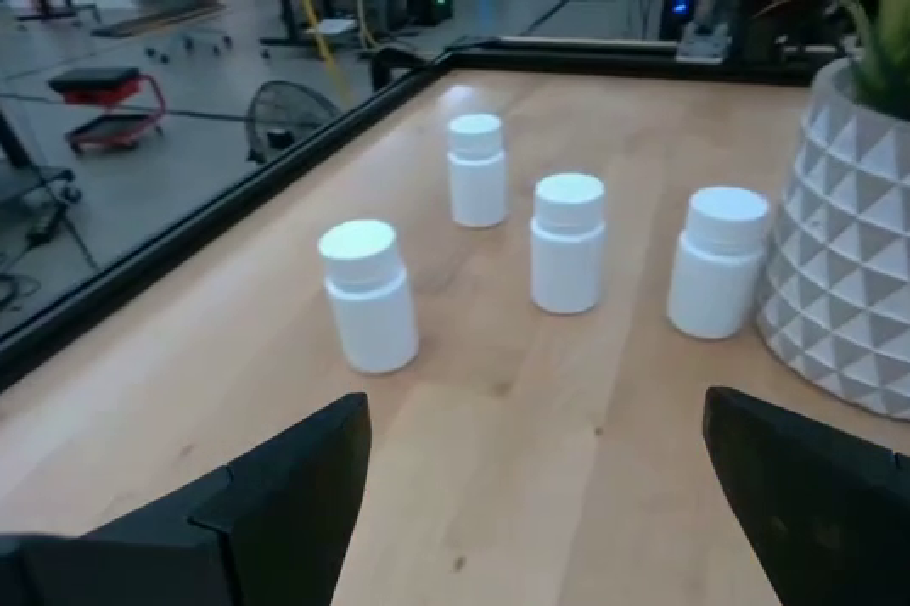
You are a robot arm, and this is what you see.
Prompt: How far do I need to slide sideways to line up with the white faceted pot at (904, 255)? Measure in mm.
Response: Best guess: 148 mm to the right.

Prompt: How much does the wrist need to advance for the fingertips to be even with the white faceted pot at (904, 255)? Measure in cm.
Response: 10.4 cm along the approach axis.

